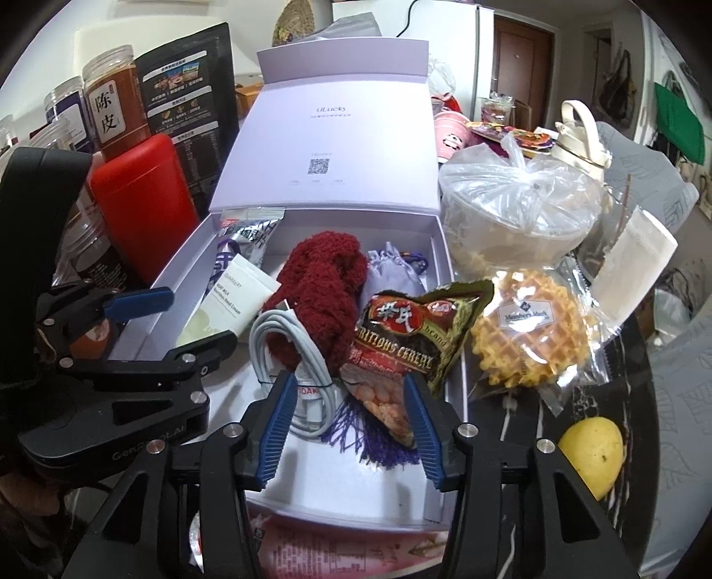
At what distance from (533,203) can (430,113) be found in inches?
6.15

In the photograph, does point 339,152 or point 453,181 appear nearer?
point 453,181

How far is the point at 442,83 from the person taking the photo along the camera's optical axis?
17.59 inches

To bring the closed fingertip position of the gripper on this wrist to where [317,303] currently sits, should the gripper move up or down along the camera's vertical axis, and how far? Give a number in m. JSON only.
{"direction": "up", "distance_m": 0.037}

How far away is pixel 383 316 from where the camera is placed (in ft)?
0.452

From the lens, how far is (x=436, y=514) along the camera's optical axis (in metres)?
0.104

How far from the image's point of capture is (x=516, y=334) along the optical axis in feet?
0.510

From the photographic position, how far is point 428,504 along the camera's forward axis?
0.394 ft

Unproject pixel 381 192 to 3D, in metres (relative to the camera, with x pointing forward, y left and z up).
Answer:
(0.222, -0.027, 0.096)

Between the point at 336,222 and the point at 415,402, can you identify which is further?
the point at 336,222

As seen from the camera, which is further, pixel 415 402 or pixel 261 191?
pixel 261 191

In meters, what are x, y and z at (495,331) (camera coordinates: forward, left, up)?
(0.164, -0.097, -0.018)

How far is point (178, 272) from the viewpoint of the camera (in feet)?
0.674

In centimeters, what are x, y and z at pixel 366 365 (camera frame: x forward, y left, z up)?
(13.5, -0.8, -3.1)

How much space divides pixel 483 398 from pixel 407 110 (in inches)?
11.25

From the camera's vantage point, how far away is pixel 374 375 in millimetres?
136

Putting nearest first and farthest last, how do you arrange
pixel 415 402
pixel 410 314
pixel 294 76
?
pixel 415 402 < pixel 410 314 < pixel 294 76

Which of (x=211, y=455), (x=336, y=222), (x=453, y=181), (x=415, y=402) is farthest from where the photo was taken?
(x=336, y=222)

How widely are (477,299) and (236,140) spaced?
11.89 inches

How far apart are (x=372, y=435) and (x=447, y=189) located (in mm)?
187

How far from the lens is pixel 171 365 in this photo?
0.336 ft

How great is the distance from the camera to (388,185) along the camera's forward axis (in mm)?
223

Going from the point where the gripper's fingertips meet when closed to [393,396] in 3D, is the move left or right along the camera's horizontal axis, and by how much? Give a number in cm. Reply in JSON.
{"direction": "right", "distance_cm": 2.1}

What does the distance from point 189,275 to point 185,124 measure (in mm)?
193

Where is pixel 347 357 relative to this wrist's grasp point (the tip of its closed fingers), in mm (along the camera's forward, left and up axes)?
(15, 2, 8)

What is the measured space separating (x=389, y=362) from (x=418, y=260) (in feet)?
0.439

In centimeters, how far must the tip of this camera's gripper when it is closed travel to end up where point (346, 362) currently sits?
1.6
